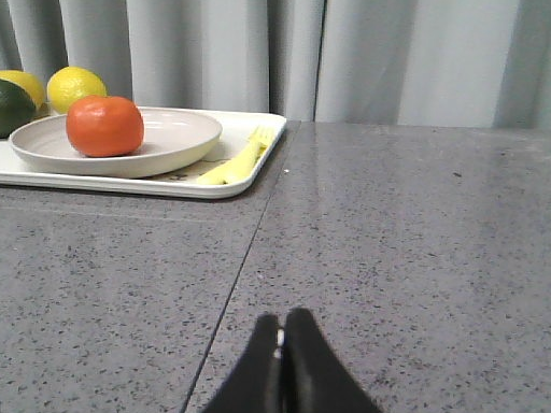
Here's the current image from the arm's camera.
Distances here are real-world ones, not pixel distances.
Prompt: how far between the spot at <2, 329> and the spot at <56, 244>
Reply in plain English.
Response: A straight line from the spot at <2, 329> to the spot at <56, 244> would be 98 millimeters long.

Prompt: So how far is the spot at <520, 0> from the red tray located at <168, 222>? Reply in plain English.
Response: This photo doesn't show any red tray.

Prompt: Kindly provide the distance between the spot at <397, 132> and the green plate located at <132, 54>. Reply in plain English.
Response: I'd need a view that shows the green plate, and this one doesn't.

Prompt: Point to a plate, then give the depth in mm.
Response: <183, 136>, 599 millimeters

